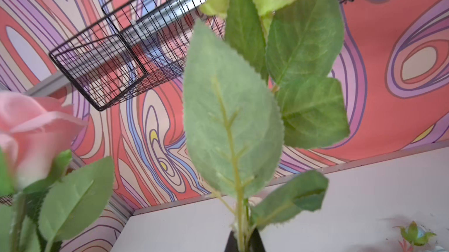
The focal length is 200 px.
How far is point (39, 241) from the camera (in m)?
0.126
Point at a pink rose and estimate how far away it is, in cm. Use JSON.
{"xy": [23, 134], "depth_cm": 10.9}
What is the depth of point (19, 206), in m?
0.120
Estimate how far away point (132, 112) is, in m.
0.535
